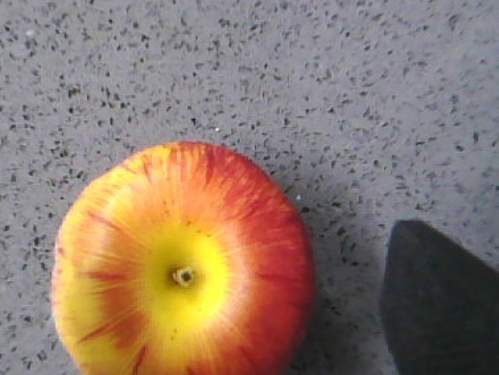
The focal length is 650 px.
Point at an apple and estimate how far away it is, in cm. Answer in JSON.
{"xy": [184, 273], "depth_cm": 16.3}
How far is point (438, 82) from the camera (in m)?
0.239
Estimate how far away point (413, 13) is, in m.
0.247
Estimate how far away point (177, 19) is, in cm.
24.7
